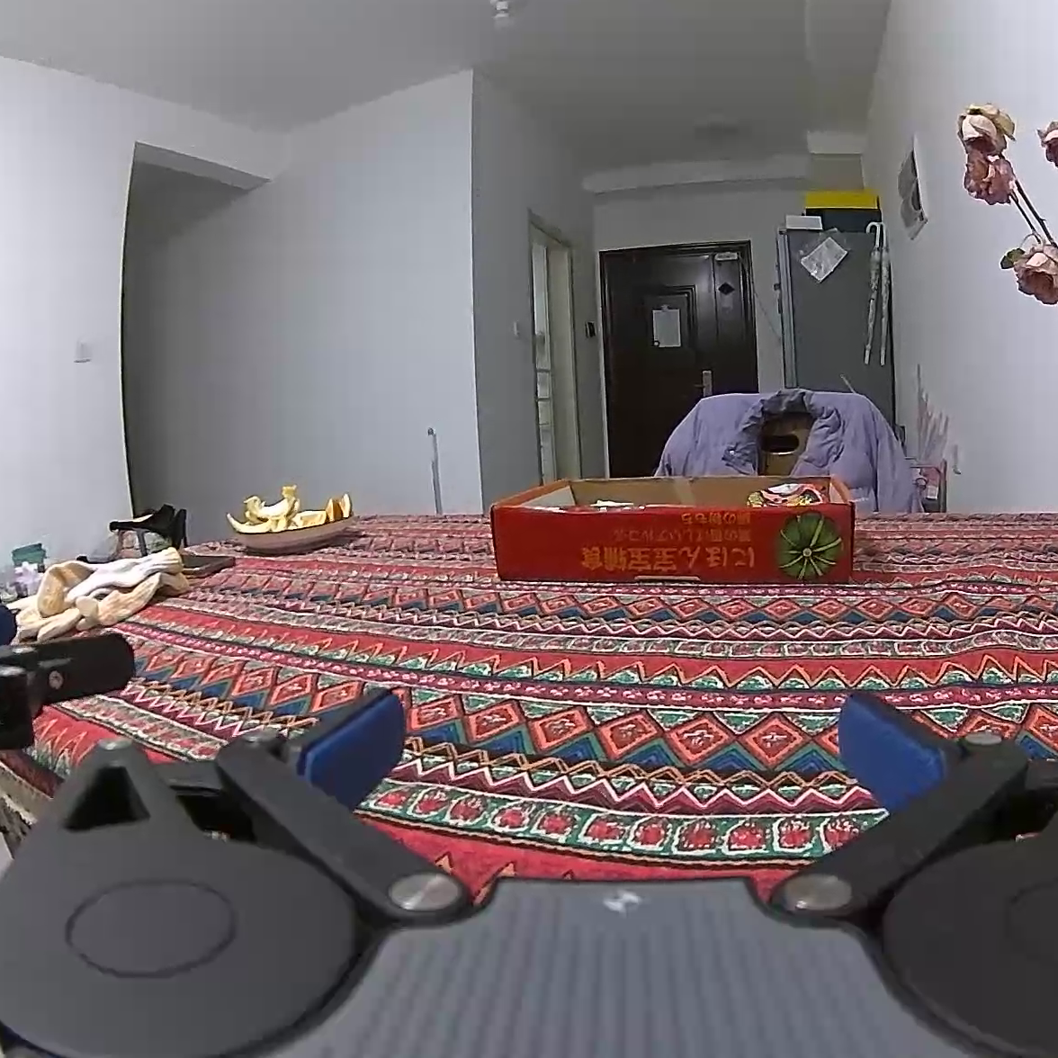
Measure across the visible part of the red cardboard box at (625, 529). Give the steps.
Physical size ~ 32.1 cm
Edges: (492, 529), (853, 529)
Apparent size = 853 - 492 = 361 px
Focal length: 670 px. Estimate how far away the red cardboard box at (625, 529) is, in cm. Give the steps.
Distance from the camera = focal length * physical size / apparent size = 670 * 32.1 / 361 = 59.6 cm
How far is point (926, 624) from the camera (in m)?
0.434
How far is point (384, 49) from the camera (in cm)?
238.2
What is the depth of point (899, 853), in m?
0.061
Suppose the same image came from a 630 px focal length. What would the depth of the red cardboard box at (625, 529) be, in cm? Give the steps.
Distance from the camera = focal length * physical size / apparent size = 630 * 32.1 / 361 = 56.0 cm
